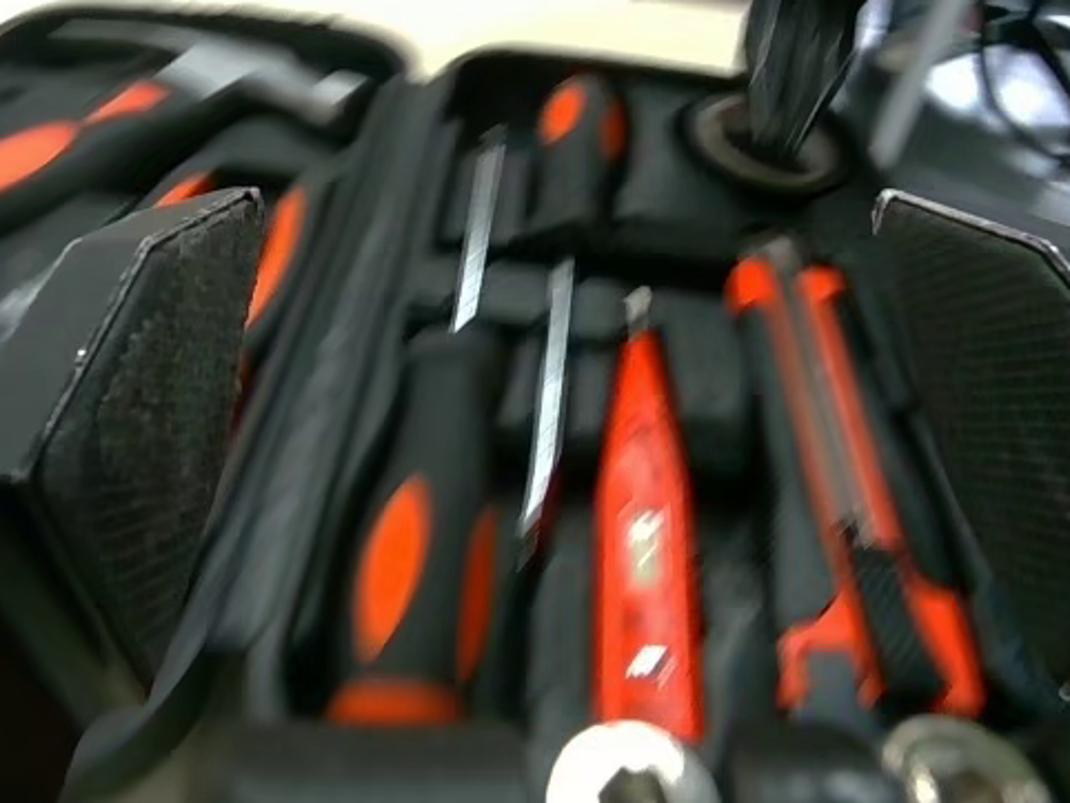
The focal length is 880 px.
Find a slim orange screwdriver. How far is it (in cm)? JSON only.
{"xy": [647, 604], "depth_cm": 16.1}
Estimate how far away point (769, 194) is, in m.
0.254
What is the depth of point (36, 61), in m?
0.286
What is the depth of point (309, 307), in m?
0.204
